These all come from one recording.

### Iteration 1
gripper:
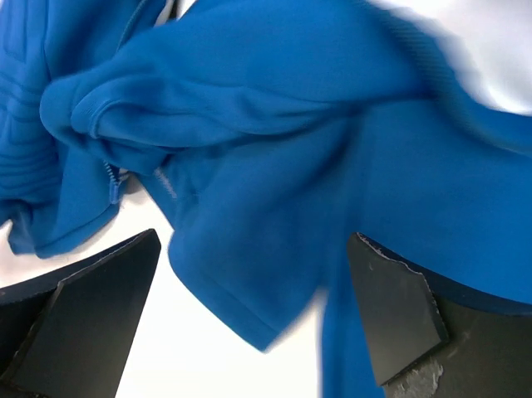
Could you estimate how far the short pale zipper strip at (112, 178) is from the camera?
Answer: approximately 24.4 centimeters
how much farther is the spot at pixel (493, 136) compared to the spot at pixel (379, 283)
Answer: approximately 3.0 centimeters
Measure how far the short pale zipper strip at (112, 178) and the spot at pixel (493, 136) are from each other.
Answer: approximately 23.9 centimeters
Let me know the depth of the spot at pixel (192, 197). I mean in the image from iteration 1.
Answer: approximately 23.4 centimeters
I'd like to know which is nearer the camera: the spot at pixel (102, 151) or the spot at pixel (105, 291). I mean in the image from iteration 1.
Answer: the spot at pixel (105, 291)

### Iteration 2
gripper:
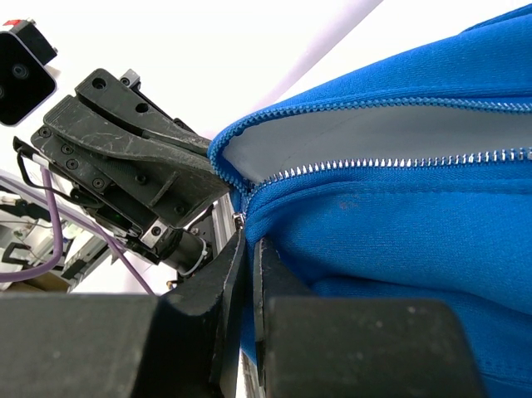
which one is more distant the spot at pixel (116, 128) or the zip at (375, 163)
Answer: the spot at pixel (116, 128)
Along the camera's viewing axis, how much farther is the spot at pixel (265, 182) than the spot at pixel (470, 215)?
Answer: approximately 3.0 centimeters

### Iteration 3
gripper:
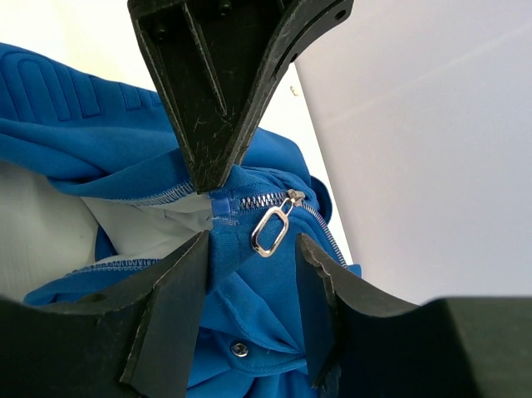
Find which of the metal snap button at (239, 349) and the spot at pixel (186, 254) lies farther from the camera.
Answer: the metal snap button at (239, 349)

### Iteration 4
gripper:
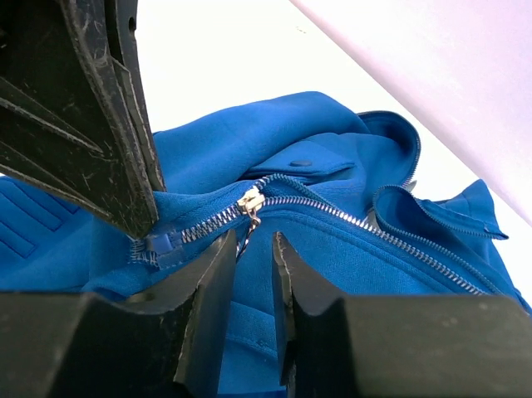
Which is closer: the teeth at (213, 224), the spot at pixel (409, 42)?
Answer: the teeth at (213, 224)
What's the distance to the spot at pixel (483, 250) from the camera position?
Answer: approximately 35.3 centimeters

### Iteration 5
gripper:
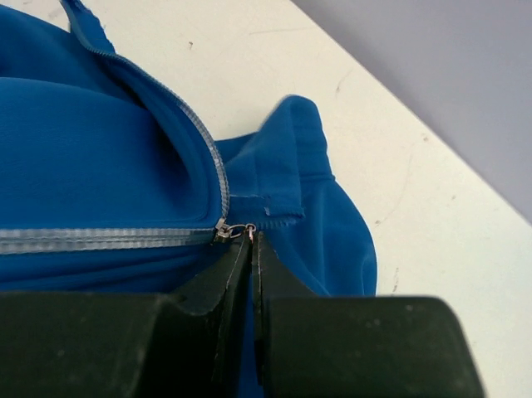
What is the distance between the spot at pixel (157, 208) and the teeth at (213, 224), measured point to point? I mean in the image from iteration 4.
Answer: approximately 2.5 centimeters
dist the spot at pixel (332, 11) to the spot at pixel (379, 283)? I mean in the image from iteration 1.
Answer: approximately 11.8 centimeters
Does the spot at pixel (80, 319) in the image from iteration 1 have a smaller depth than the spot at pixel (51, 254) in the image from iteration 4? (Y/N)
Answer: Y
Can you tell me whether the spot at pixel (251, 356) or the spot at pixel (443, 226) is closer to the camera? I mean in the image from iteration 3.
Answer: the spot at pixel (251, 356)
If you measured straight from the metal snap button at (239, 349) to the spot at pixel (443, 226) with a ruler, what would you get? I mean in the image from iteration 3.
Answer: approximately 52.1 centimeters
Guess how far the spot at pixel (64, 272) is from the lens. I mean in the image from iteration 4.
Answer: approximately 17.1 centimeters
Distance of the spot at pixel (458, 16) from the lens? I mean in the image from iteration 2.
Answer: approximately 44.5 centimeters
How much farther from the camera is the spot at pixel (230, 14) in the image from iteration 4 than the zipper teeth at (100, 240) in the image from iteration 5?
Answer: 44.7 centimeters
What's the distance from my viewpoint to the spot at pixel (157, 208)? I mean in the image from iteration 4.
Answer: approximately 13.9 centimeters
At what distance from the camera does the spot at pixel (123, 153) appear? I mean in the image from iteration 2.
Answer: approximately 17.4 centimeters
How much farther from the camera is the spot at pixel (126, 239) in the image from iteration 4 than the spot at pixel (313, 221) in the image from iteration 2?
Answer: 2.7 centimeters
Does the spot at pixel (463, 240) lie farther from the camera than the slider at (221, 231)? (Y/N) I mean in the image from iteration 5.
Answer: Y
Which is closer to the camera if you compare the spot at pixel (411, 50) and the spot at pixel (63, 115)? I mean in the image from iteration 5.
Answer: the spot at pixel (63, 115)
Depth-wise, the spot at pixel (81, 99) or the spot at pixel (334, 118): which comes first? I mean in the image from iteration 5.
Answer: the spot at pixel (81, 99)
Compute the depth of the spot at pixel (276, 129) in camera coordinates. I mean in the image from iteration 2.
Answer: approximately 13.2 centimeters
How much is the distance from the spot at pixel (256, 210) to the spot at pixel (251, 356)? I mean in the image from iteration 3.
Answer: approximately 15.0 centimeters
